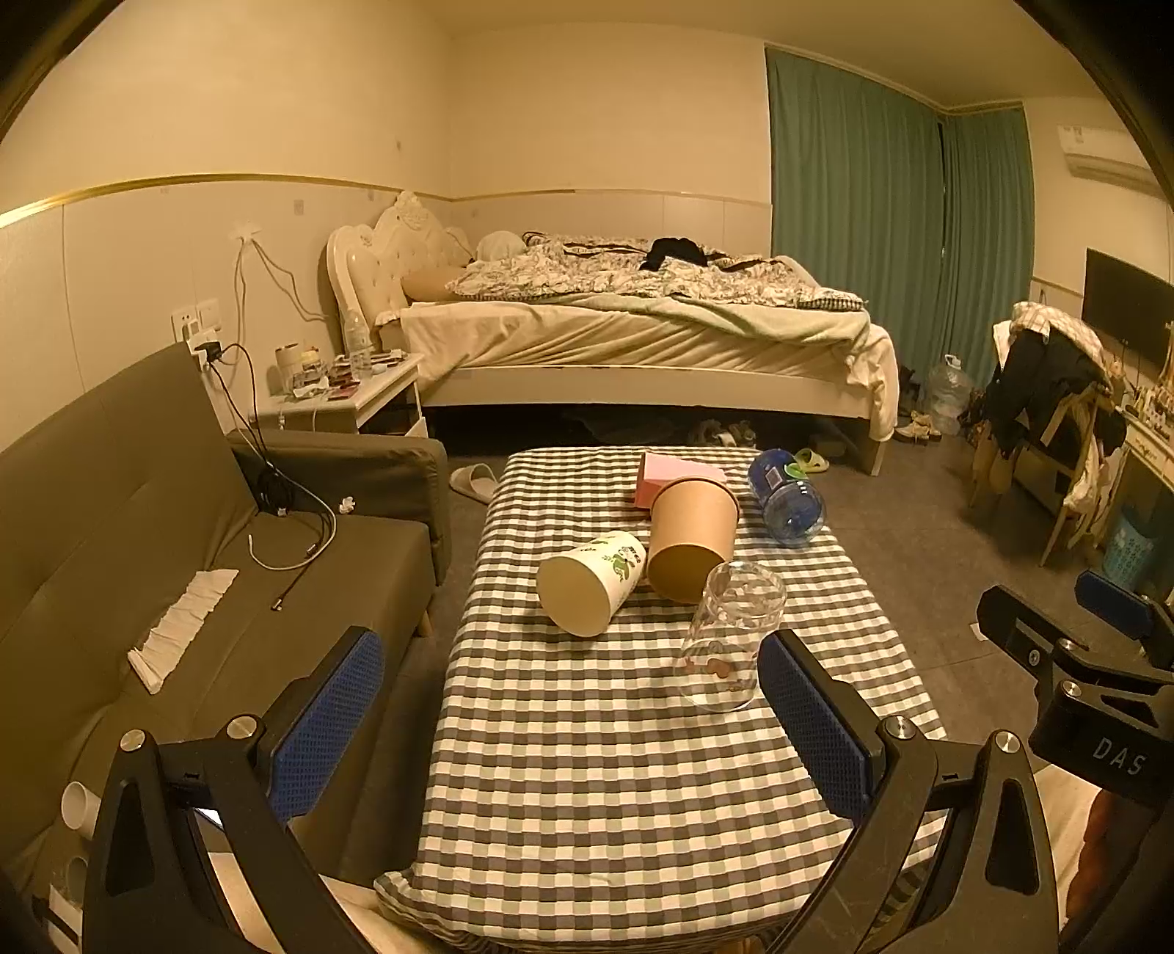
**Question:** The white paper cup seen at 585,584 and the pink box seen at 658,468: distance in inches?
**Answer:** 7.7

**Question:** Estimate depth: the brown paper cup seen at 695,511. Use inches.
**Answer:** 15.0

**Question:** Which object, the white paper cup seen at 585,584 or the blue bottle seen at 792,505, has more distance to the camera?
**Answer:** blue bottle

